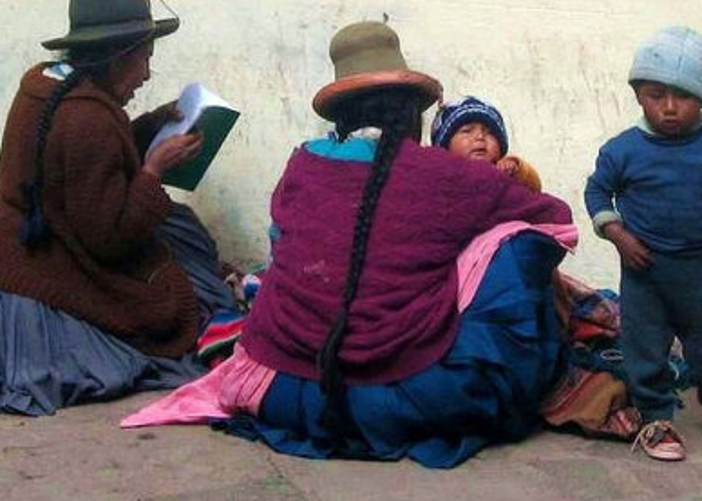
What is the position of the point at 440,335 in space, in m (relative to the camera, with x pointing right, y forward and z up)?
(0.24, 4.37, -0.23)

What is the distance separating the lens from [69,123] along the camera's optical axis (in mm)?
4855

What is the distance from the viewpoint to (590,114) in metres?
5.50

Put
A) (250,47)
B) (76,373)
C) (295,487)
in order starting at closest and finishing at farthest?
(295,487)
(76,373)
(250,47)

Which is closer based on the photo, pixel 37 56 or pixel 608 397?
pixel 608 397

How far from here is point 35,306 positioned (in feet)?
16.3

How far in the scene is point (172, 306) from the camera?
16.8 ft

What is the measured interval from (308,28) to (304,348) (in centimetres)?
168

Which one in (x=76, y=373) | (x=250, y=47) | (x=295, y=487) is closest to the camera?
(x=295, y=487)

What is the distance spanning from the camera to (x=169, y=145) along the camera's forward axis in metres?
5.10

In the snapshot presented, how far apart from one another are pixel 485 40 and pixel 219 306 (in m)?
1.29

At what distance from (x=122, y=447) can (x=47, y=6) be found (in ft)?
6.95

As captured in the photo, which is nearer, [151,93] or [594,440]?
[594,440]

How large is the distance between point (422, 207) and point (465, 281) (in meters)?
0.23

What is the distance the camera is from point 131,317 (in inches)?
200

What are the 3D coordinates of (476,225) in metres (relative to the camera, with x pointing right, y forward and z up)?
(0.35, 4.45, 0.07)

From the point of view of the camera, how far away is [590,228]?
5566 mm

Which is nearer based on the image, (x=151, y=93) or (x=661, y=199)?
(x=661, y=199)

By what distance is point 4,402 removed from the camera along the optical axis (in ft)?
15.8

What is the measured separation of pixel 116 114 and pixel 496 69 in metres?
1.37

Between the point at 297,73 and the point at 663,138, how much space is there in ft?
6.13

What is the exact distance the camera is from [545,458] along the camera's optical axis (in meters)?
4.37

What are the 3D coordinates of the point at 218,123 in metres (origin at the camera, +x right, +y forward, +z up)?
(-0.44, 5.36, 0.42)
